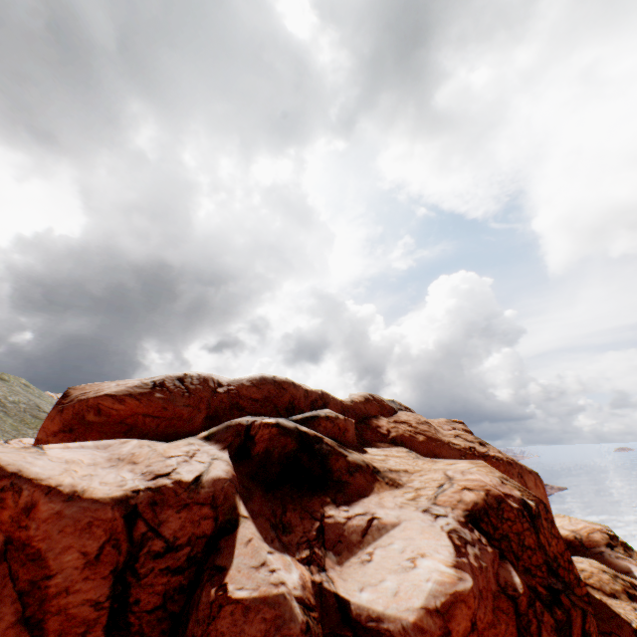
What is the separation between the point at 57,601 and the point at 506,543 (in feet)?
59.9

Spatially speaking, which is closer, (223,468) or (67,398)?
(223,468)

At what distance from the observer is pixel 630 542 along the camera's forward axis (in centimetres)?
7356

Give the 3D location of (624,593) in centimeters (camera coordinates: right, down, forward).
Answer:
(1886, 1696, 1962)

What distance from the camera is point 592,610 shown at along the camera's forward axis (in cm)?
1598

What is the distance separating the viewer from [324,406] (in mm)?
29328

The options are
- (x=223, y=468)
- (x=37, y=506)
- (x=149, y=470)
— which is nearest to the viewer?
(x=37, y=506)

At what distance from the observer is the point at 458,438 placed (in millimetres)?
34750

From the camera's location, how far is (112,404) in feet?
71.1

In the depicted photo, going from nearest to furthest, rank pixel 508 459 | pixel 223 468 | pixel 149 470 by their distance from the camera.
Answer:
pixel 149 470 < pixel 223 468 < pixel 508 459

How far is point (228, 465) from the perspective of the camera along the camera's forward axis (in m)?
17.3

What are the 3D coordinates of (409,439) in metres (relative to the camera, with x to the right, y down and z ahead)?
(8.63, 11.46, 30.17)

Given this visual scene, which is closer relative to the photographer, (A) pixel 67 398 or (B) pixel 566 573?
(B) pixel 566 573

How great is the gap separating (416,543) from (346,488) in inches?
211

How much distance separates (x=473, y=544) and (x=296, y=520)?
8053mm

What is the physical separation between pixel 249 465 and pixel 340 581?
7.96 meters

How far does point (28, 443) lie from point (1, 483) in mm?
15911

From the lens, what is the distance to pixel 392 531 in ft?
50.0

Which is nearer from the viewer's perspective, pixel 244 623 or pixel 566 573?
pixel 244 623

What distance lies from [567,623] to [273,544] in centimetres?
1262

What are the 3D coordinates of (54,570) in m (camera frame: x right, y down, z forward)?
(-9.11, 8.70, 10.98)

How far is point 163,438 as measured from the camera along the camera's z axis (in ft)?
74.7

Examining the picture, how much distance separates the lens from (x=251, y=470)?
18.6 meters
